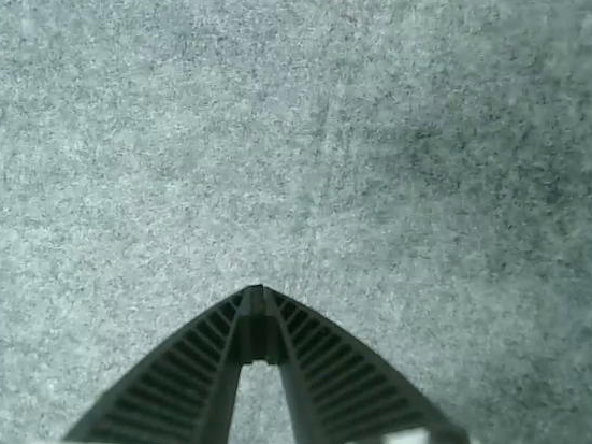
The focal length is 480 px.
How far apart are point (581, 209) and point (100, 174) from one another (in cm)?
21.0

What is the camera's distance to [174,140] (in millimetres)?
216

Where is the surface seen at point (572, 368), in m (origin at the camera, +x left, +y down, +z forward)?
(-0.120, 0.063, 0.212)

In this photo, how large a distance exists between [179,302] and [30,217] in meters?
0.080

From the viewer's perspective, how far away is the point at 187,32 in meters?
0.209

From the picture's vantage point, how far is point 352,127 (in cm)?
20.7

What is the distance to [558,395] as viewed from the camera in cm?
21.4

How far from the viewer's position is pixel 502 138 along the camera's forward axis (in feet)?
0.666

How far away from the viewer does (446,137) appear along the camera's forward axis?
0.205 metres

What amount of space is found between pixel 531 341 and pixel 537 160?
7.8 centimetres

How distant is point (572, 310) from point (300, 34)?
0.165 meters

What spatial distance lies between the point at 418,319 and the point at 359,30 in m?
0.126

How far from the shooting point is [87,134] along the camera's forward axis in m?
0.219

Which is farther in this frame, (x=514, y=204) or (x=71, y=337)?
(x=71, y=337)

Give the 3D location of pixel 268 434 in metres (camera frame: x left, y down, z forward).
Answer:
(0.013, 0.098, 0.226)

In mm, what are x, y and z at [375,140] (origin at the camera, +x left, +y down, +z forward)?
(-34, -35, 207)

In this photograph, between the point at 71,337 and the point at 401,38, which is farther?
the point at 71,337

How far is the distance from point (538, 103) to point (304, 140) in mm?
97

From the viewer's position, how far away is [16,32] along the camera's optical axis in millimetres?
216

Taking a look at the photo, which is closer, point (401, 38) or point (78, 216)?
point (401, 38)

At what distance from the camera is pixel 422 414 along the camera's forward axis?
0.083 m
